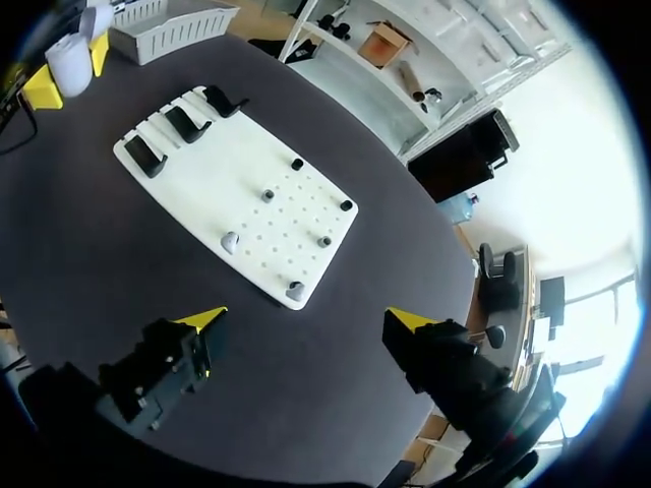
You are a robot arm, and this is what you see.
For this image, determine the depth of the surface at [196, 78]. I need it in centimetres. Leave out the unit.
23.3
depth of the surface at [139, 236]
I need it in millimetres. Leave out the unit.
165
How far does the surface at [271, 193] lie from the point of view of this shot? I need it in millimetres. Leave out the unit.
222
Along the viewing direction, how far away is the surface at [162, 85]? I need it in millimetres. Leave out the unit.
204
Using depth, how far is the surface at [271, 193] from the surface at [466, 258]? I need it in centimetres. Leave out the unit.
47.3
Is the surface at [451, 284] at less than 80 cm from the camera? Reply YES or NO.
YES
